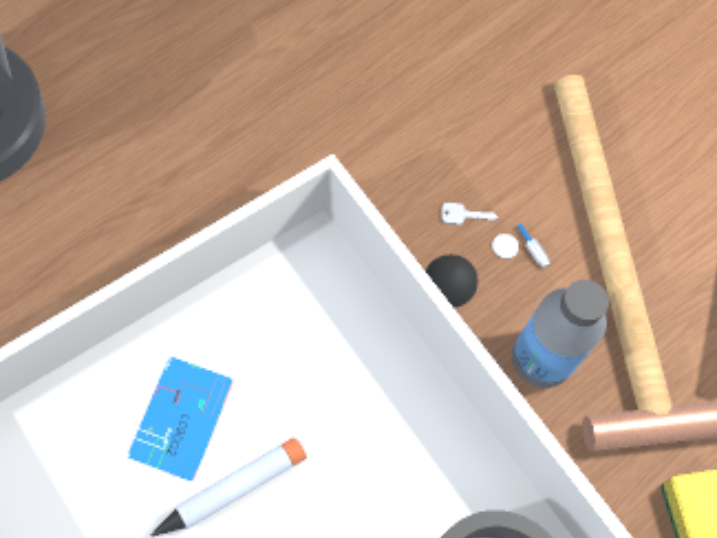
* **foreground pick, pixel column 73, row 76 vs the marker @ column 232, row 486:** the marker @ column 232, row 486
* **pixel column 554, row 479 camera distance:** 81.7 cm
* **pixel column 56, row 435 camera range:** 83.8 cm
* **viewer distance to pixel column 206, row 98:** 97.0 cm
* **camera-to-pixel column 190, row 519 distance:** 80.7 cm
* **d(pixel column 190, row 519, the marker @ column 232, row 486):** 3.8 cm
